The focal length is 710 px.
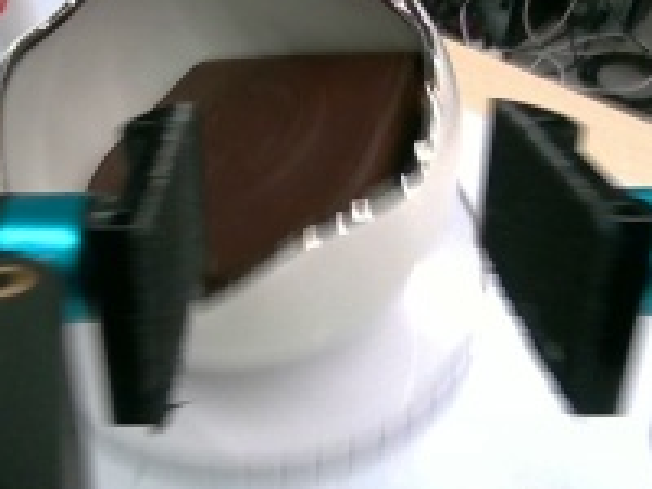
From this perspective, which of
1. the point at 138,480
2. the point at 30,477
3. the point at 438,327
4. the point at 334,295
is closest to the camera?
the point at 30,477

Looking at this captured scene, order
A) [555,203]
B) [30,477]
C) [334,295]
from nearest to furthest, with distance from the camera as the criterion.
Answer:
[30,477] < [555,203] < [334,295]

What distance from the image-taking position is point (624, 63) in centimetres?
147.1

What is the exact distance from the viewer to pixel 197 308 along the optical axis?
162 millimetres

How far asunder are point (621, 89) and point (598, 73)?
2.59 inches

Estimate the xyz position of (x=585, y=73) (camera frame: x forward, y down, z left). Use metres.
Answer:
(1.443, -0.348, -0.523)

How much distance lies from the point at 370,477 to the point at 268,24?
14.2 cm

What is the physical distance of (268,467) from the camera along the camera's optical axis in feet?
0.657

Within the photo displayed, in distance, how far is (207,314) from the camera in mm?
163

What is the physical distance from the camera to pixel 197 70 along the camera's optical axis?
0.235m

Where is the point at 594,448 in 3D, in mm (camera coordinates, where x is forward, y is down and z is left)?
(220, 60, -80)

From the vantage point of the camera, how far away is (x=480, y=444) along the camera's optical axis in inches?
8.63

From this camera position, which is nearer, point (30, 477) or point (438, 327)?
point (30, 477)

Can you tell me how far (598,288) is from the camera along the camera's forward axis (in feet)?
0.271

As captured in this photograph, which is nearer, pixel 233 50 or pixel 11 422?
pixel 11 422

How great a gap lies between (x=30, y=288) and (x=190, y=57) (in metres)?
0.179

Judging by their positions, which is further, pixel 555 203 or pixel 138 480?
pixel 138 480

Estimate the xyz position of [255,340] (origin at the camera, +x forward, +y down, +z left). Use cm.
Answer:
(17.4, 2.3, 1.7)

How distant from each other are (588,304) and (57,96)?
7.29 inches

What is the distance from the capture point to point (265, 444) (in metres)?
0.203

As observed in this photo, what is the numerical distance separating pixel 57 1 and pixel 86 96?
0.200 meters

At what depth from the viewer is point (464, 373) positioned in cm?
23.5

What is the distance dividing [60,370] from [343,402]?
0.158 metres
